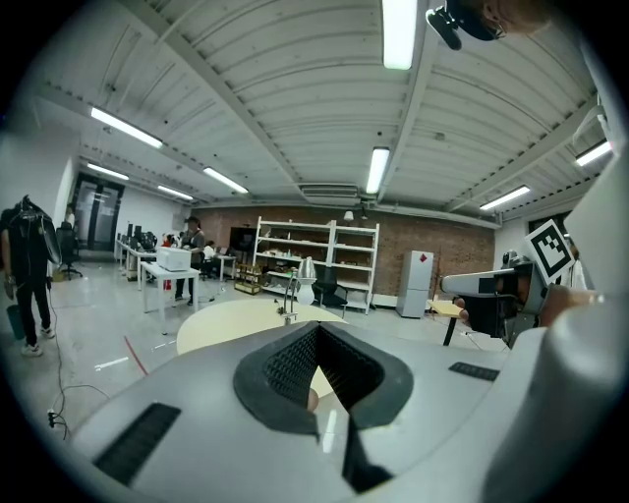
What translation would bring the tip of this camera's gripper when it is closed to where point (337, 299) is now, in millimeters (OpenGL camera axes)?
(369, -816, -2460)

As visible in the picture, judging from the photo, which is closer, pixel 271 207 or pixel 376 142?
pixel 376 142

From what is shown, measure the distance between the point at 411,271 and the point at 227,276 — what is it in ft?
17.317

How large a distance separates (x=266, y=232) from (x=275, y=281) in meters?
1.447

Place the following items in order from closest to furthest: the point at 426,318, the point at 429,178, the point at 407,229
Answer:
the point at 429,178, the point at 426,318, the point at 407,229

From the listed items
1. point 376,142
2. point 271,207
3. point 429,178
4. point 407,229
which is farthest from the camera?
point 271,207

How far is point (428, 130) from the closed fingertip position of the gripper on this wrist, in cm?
238.7

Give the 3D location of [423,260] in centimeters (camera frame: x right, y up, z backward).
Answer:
(233.1, -22.4, -285.1)

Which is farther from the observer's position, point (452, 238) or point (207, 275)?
point (207, 275)

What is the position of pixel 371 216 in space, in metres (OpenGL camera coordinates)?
(1.462, 0.898, -3.736)

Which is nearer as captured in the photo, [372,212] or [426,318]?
[426,318]

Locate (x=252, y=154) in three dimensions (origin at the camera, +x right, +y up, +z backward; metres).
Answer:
(-1.201, 1.795, -2.372)

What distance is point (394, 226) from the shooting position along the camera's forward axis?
358.9cm

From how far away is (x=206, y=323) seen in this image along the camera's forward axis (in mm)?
653

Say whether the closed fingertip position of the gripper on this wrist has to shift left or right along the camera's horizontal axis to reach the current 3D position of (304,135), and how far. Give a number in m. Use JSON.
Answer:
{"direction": "left", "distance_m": 0.187}

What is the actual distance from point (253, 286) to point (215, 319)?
293.7cm

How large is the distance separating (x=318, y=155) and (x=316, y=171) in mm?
544

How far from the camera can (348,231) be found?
3415 mm

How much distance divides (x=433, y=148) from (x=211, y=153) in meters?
3.809

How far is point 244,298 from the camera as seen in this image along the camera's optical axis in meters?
3.049

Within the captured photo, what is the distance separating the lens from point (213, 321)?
2.277ft

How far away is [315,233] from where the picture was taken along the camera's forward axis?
13.121 ft

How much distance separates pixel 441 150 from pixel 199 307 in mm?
4666

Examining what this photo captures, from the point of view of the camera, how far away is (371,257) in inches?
140.38

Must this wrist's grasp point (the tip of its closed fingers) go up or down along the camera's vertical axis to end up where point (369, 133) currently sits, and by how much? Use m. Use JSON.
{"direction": "up", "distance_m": 1.632}

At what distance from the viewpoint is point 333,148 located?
2.087 meters

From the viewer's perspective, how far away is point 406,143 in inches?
64.82
